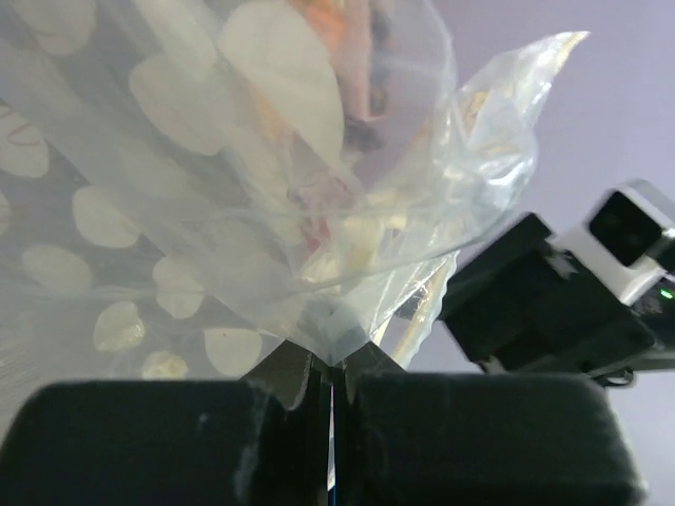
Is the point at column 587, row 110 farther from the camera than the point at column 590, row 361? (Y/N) Y
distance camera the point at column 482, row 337 Around 10.9 inches
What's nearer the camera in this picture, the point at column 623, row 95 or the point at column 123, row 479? The point at column 123, row 479
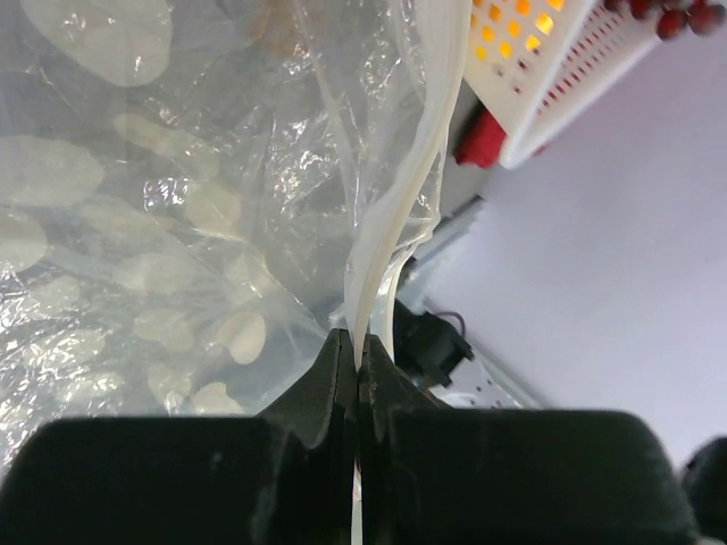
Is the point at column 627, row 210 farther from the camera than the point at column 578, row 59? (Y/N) Y
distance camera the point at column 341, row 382 Around 3.6 inches
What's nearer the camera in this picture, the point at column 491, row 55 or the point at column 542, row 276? The point at column 491, row 55
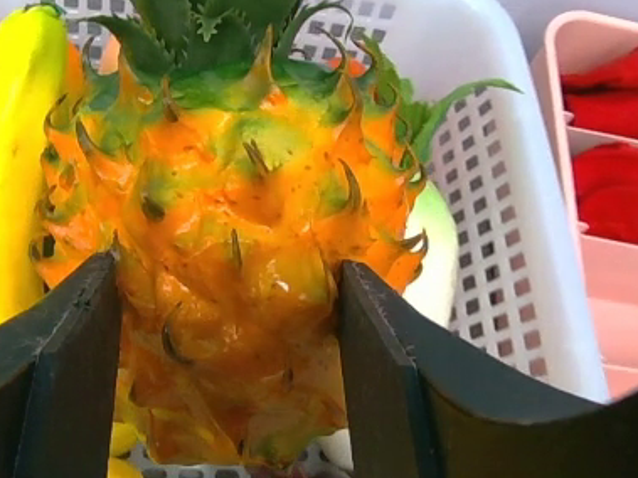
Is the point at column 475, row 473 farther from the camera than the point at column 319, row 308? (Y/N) N
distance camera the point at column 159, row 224 Around 4.9 inches
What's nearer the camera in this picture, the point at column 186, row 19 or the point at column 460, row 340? The point at column 460, row 340
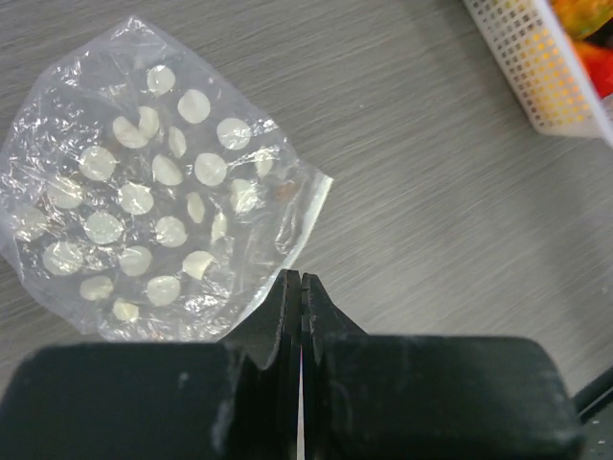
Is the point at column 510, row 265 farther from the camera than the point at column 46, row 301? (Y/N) Y
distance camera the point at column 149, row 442 Around 1.1 inches
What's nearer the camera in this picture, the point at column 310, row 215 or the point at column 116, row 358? The point at column 116, row 358
